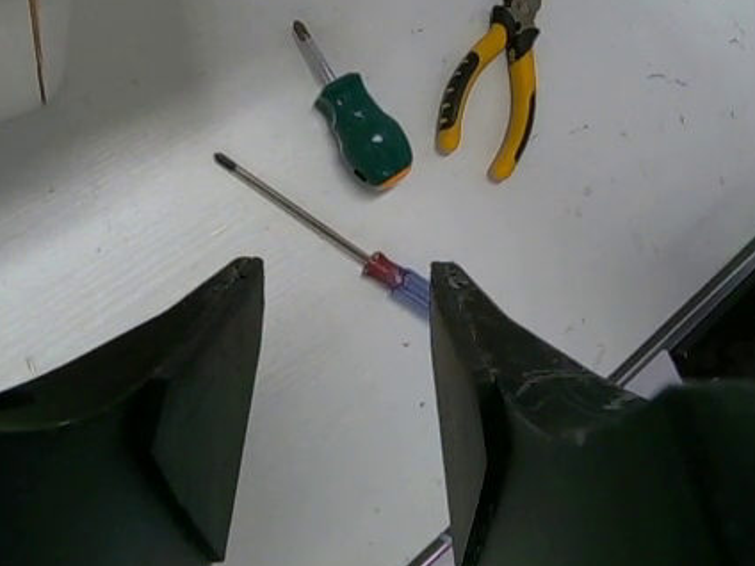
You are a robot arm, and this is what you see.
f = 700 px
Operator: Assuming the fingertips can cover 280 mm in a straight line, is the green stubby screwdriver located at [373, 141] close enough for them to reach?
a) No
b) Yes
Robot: b
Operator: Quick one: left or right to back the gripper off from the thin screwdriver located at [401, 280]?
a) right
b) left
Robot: b
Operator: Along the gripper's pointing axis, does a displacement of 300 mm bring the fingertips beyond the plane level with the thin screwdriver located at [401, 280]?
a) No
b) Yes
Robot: b
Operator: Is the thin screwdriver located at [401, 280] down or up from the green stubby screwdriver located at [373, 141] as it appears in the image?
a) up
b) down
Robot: b
